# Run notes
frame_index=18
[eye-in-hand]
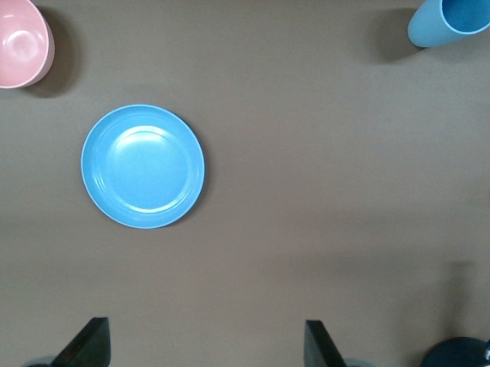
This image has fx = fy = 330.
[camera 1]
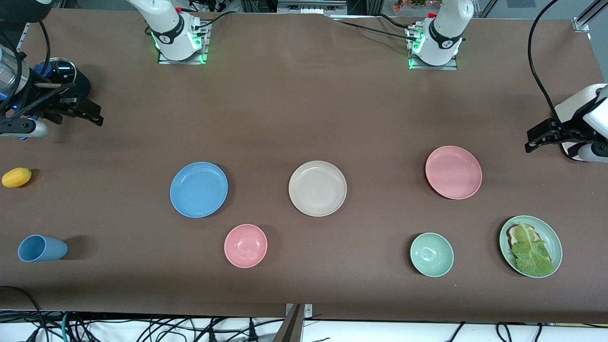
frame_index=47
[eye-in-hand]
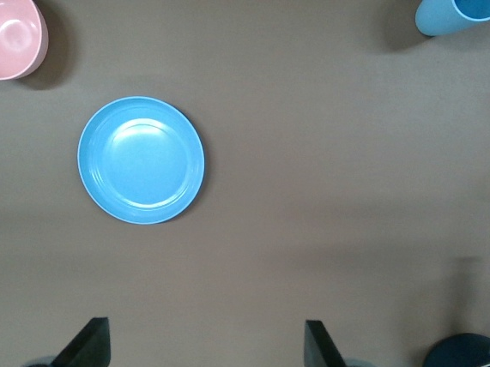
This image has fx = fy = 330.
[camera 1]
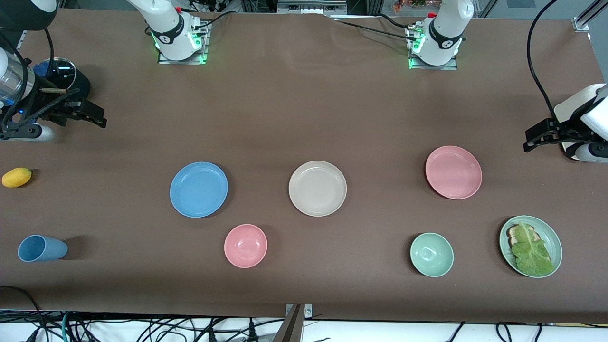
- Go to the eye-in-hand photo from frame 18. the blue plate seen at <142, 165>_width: 0.20 metres
